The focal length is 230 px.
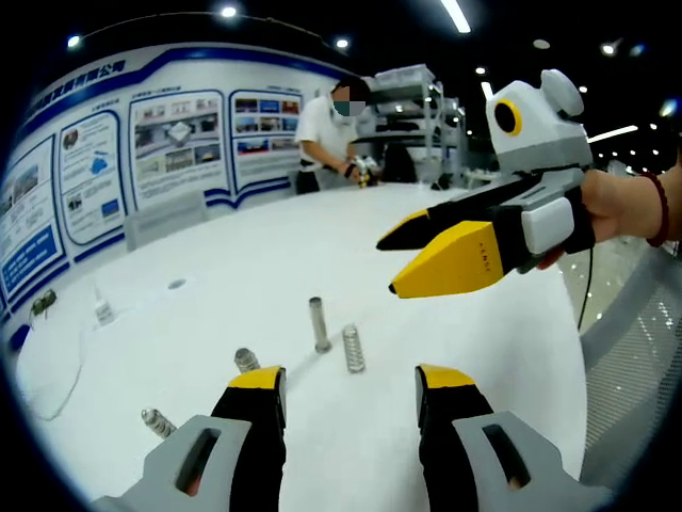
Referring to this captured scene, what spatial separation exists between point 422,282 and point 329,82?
3.424m

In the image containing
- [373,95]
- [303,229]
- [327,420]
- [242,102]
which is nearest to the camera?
[327,420]

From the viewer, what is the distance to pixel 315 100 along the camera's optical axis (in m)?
1.199

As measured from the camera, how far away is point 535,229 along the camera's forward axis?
0.071 m

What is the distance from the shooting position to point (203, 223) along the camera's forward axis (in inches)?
33.31

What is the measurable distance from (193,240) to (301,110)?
241.1cm

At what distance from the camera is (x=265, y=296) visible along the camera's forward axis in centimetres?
30.6

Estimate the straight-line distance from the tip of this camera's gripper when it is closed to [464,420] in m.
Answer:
0.071

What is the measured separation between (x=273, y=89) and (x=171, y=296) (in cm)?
258.1

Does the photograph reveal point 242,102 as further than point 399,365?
Yes

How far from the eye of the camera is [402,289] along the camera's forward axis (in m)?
0.094

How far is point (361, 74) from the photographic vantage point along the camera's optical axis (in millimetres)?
2803

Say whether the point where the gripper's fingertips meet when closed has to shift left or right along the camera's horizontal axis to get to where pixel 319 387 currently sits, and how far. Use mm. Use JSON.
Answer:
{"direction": "left", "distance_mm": 27}

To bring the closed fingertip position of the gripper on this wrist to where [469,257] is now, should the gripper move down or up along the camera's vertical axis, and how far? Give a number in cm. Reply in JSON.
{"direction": "up", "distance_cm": 6.0}

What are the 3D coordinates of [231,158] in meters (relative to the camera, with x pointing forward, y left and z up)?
(1.848, 1.124, 1.013)

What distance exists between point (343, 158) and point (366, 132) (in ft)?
3.569

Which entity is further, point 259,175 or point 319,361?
point 259,175

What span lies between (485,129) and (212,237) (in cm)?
556.2

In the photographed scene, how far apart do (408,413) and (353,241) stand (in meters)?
0.382

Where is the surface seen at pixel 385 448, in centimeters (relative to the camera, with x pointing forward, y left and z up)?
(11.4, -2.7, -12.8)

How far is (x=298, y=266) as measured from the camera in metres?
0.391

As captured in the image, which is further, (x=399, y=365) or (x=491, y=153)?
(x=491, y=153)

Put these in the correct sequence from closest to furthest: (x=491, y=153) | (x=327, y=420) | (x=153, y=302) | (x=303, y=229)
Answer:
(x=327, y=420)
(x=153, y=302)
(x=303, y=229)
(x=491, y=153)

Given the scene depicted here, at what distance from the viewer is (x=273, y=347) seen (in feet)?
0.703

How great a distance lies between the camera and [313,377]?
7.09 inches

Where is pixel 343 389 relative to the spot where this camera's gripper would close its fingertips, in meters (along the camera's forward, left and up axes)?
(0.051, 0.006, -0.048)

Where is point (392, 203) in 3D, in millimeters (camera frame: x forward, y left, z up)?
(895, -190, 240)
